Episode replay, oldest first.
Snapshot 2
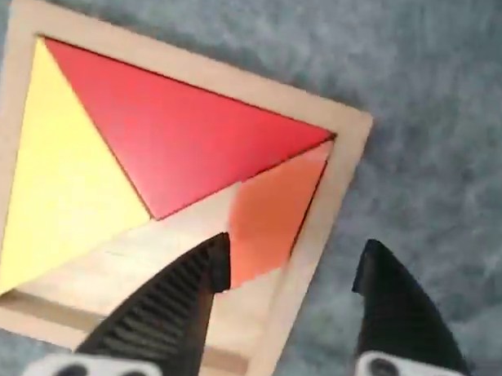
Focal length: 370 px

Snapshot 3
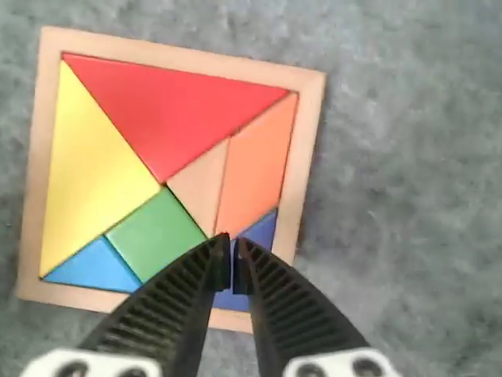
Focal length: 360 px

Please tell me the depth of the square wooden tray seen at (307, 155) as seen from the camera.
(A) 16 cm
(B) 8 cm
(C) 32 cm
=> (A) 16 cm
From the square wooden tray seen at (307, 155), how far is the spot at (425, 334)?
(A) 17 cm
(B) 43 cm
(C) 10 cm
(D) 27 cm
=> (C) 10 cm
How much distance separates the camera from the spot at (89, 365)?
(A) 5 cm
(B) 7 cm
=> (B) 7 cm
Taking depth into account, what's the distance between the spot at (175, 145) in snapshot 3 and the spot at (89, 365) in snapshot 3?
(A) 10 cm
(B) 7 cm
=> (A) 10 cm
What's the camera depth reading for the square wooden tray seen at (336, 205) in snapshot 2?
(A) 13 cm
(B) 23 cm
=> (A) 13 cm
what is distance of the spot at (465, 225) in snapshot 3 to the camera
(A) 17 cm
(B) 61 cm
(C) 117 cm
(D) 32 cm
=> (A) 17 cm
